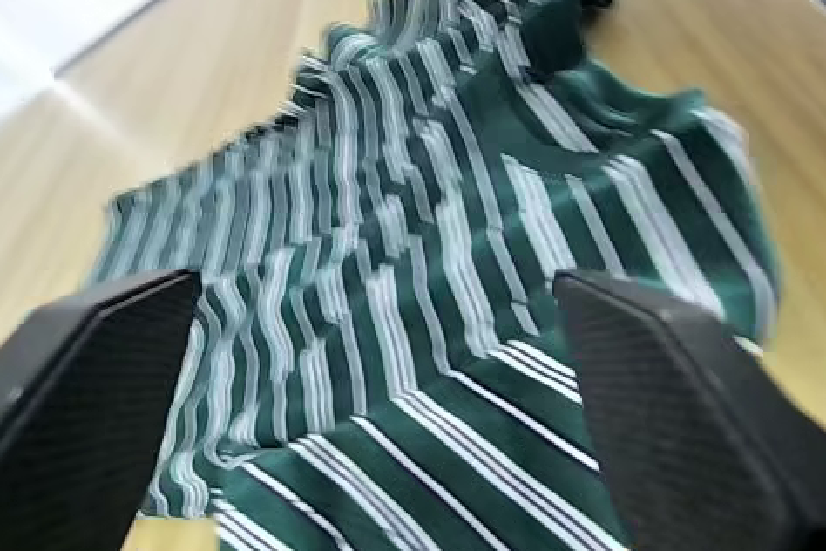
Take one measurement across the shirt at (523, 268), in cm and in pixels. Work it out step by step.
True size ≈ 25.5 cm
Opposite edges: (202, 519), (721, 114)
Size in the image = √((721 − 202)² + (519 − 114)²) = 658 px
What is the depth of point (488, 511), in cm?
16.8
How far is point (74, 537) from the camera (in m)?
0.06
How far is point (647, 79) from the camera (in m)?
0.24
